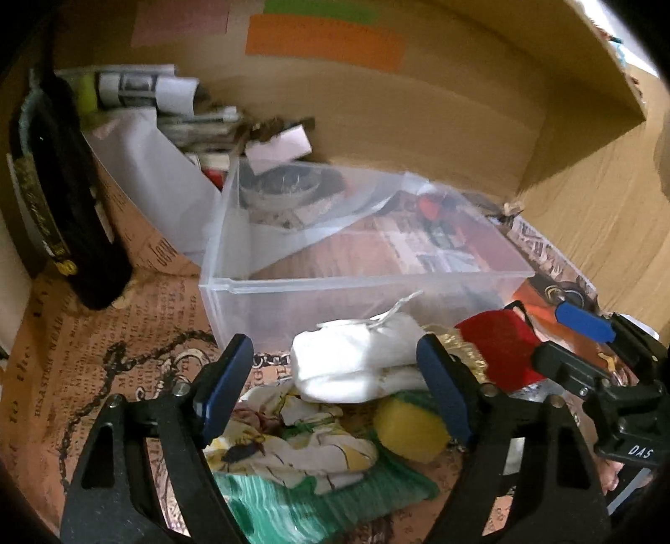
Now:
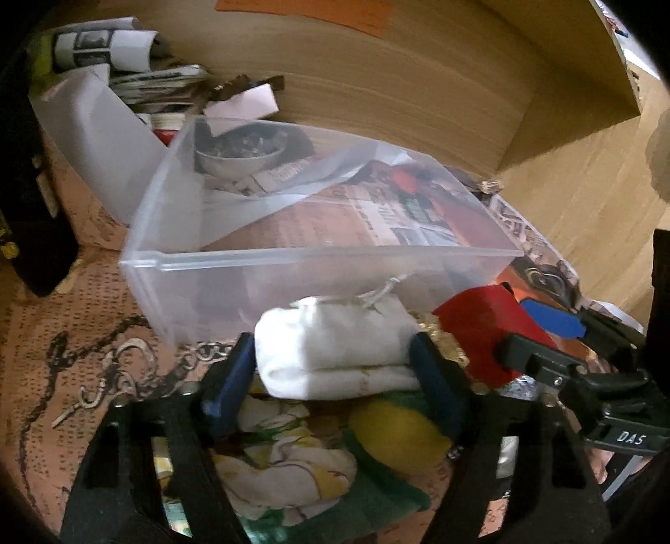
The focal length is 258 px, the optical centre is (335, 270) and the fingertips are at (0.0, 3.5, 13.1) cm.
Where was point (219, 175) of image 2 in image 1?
[261, 210]
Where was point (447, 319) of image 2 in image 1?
[469, 332]
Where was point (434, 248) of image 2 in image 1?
[453, 274]
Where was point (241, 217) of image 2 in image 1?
[284, 248]
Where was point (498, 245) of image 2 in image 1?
[513, 268]
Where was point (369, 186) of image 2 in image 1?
[396, 216]
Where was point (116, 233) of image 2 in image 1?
[174, 259]
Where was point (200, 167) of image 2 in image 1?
[244, 202]
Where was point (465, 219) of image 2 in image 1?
[485, 243]
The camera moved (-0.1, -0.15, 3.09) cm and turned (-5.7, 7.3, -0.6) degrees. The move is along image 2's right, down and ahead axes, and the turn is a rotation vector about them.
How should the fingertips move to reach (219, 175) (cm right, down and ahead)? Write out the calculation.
Same point in image 1: (261, 210)
Lens distortion: too large to triangulate
Estimated depth ≈ 22.2 cm
Right of the camera ≈ -11.4 cm
Down from the camera ≈ -9.3 cm
From the fingertips = (right, down, depth) − fingertips = (-11.4, -9.3, 22.2) − (0.0, 3.5, 13.1) = (-11.4, -12.8, 9.1) cm
Between the fingers? no
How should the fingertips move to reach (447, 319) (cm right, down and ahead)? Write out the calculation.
Same point in image 1: (469, 332)
Lens distortion: too large to triangulate
Estimated depth ≈ 14.9 cm
Right of the camera ≈ 7.1 cm
Down from the camera ≈ 3.1 cm
From the fingertips = (right, down, depth) − fingertips = (7.1, 3.1, 14.9) − (0.0, 3.5, 13.1) = (7.1, -0.4, 1.8) cm
Between the fingers? no
